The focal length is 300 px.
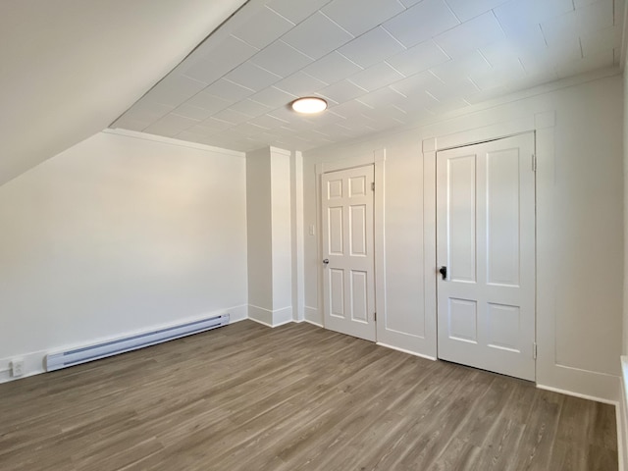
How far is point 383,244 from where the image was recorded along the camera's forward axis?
3482mm

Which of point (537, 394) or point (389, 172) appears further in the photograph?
point (389, 172)

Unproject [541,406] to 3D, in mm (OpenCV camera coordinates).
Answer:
(1692, 1276, 2244)

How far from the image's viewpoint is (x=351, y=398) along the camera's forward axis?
241cm

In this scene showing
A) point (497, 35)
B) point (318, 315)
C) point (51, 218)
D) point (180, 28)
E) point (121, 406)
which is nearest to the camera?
point (180, 28)

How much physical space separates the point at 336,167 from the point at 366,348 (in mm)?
2256

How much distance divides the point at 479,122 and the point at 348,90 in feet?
4.23

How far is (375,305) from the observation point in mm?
3594

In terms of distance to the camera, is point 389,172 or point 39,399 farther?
point 389,172

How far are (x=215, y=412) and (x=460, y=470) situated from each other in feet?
5.45

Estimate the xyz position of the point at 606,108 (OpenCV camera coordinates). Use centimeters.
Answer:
(214, -93, 221)

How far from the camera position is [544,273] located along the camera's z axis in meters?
2.47

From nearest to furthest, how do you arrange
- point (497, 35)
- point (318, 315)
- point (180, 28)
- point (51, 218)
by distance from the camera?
point (180, 28) → point (497, 35) → point (51, 218) → point (318, 315)

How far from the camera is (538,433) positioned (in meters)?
1.98

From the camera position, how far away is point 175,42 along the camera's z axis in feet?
5.25

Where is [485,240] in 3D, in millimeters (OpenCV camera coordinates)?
(1576, 50, 2773)

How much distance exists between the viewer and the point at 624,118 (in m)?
2.05

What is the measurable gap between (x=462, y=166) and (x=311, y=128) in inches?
63.5

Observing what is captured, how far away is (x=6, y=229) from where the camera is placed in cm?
275

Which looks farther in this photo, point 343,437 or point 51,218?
point 51,218

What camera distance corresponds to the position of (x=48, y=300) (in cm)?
295

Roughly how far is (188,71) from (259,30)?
68 cm

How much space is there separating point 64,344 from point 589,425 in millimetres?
4481
